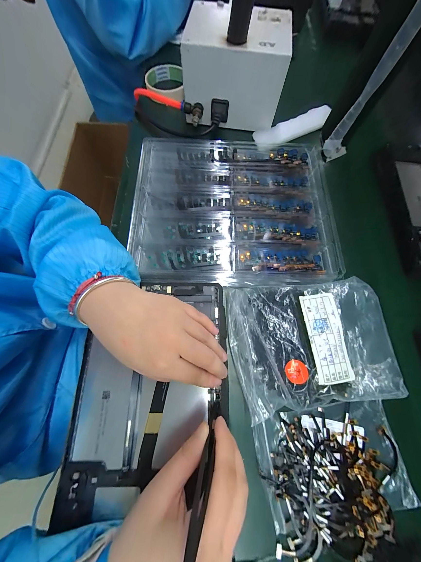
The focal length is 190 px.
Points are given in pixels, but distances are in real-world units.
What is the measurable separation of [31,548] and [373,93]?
58.5 centimetres

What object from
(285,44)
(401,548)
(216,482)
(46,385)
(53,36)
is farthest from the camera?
(53,36)

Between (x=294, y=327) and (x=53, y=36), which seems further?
(x=53, y=36)

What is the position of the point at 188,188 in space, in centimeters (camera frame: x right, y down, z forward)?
(-3.2, -13.3, 27.8)

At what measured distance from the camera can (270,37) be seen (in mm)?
263

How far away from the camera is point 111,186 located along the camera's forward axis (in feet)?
2.648

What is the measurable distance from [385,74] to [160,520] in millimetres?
495

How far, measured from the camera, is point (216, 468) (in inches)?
5.27

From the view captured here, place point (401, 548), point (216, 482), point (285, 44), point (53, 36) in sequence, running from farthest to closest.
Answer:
point (53, 36)
point (285, 44)
point (401, 548)
point (216, 482)

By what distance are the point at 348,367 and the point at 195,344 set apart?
6.80 inches

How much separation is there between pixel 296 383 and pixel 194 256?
190 millimetres

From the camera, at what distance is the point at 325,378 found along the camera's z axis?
20.9 centimetres

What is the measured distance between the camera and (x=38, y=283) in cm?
17.7

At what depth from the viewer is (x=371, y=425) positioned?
0.704ft

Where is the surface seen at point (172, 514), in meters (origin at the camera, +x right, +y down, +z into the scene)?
(-0.025, 0.152, 0.126)

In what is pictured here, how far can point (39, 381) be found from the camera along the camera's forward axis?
0.938 ft

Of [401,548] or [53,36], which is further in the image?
[53,36]

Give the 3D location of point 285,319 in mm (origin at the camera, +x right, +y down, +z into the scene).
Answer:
(91, 47, 236)

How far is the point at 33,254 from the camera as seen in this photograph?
0.208 meters

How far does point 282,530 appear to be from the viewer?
184 mm

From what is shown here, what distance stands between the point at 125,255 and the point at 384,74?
0.387 m

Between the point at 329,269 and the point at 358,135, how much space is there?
0.279m

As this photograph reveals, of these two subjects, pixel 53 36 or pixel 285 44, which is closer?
pixel 285 44
